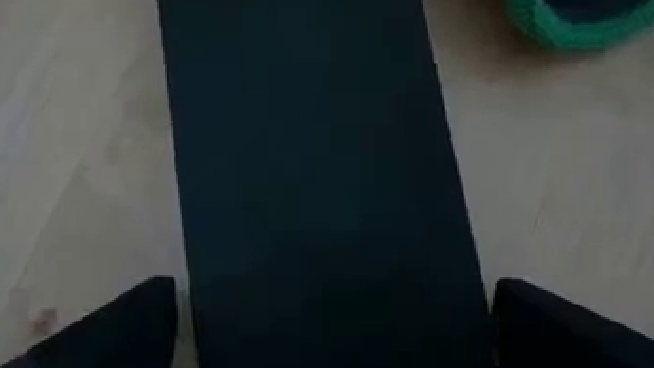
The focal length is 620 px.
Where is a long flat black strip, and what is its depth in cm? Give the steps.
Position in the image: (308, 192)
Edges: (183, 211), (457, 177)
Size in the image = √((457 − 183)² + (211 − 177)²) = 276 px
Actual size ≈ 4.8 cm
Depth = focal length × actual size / size in the image = 620 × 4.8 / 276 = 10.8 cm
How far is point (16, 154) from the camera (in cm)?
13.5
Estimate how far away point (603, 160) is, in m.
0.131
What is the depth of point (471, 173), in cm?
13.1
